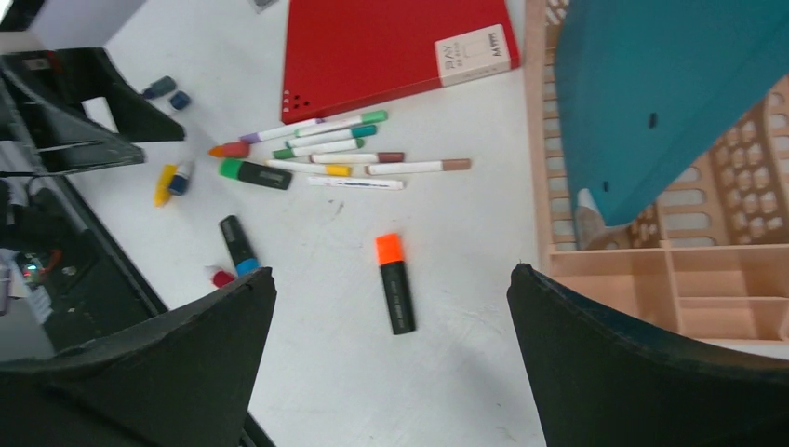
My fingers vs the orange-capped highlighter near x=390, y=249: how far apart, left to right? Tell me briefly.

0.4 cm to the left to line up with the orange-capped highlighter near x=390, y=249.

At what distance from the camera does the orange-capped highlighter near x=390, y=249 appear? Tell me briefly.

Somewhere near 42.9 cm.

